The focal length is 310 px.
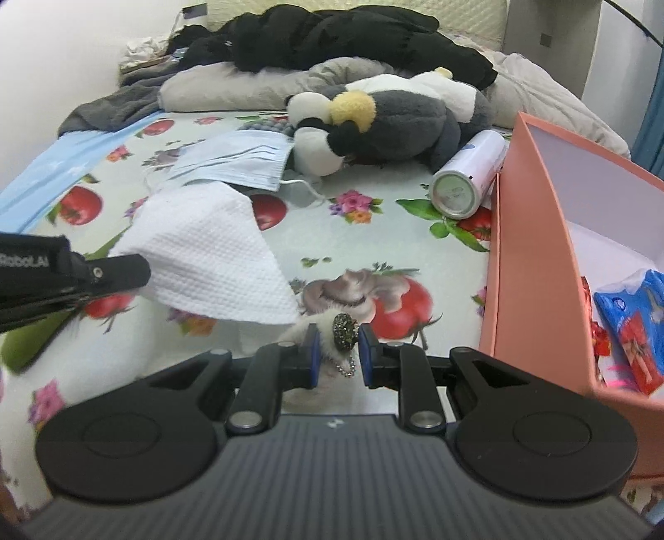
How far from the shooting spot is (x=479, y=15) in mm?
1257

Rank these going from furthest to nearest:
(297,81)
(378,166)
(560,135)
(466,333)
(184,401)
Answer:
(297,81) → (378,166) → (560,135) → (466,333) → (184,401)

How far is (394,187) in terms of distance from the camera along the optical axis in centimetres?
35.5

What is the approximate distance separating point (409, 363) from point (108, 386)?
212 mm

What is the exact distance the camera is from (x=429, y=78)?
1.286ft

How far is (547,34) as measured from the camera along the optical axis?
1260 millimetres

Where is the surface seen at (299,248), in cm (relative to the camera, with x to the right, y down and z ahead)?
(-3.4, -0.9, 27.7)

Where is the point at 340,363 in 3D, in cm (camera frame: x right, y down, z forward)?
(0.2, 5.3, 14.9)

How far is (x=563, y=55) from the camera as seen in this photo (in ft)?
4.019

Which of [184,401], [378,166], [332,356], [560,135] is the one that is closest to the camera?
[184,401]

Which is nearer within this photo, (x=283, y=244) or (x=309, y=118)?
(x=283, y=244)

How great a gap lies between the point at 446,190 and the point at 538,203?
150 millimetres

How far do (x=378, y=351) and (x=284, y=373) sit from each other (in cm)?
3.5

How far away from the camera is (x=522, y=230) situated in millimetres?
188

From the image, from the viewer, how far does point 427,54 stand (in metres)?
0.452

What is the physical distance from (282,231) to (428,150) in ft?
0.730

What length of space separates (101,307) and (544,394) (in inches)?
11.94

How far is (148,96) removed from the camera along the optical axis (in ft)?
1.979

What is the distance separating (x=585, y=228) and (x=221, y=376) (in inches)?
17.56

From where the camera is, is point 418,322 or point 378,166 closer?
point 418,322

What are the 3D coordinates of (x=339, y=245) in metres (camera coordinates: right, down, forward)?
(0.003, -0.012, 0.281)

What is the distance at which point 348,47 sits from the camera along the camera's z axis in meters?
0.502

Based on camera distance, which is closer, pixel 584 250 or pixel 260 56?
pixel 584 250
